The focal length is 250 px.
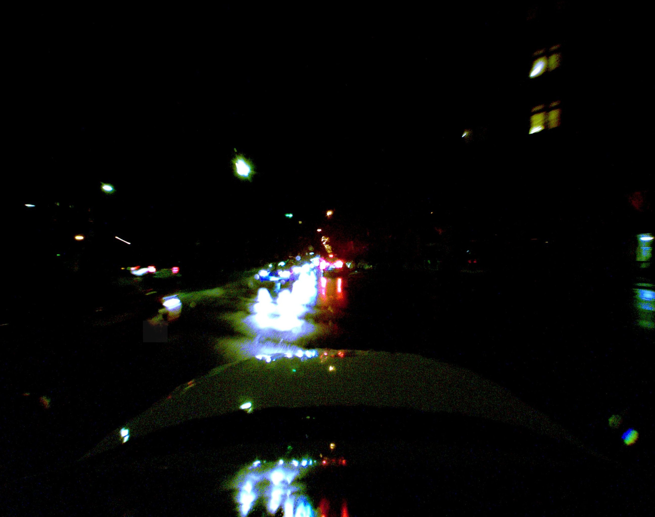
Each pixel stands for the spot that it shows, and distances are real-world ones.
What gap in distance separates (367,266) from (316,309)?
72.8 ft

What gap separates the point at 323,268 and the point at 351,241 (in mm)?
5096

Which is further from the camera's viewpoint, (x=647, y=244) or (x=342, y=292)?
(x=647, y=244)

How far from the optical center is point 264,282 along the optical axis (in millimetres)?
13591

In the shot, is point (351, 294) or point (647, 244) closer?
point (351, 294)

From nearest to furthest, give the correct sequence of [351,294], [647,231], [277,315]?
[277,315] → [351,294] → [647,231]

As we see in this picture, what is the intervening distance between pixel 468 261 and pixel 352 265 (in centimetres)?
1551

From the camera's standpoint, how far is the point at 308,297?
9.33m

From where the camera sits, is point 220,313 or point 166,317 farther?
point 220,313

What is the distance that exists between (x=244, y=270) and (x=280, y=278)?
21.3m

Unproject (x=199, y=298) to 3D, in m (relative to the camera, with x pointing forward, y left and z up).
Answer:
(9.26, 5.01, -1.54)

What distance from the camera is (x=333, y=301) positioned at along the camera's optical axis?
8.28m

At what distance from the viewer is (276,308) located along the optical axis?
23.7 ft

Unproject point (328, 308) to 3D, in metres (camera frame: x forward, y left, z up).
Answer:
(7.20, 0.11, -1.48)

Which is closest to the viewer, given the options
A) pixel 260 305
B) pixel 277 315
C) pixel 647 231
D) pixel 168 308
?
pixel 168 308

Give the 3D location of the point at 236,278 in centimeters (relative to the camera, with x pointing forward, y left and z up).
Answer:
(4500, 1761, -389)

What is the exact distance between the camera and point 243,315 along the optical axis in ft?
21.0

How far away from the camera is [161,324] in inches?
188

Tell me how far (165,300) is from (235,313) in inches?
82.2

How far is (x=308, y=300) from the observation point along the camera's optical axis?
27.9ft

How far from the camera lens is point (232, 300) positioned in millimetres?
8757

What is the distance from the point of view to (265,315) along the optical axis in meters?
6.45

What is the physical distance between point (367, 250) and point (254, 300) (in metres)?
51.2
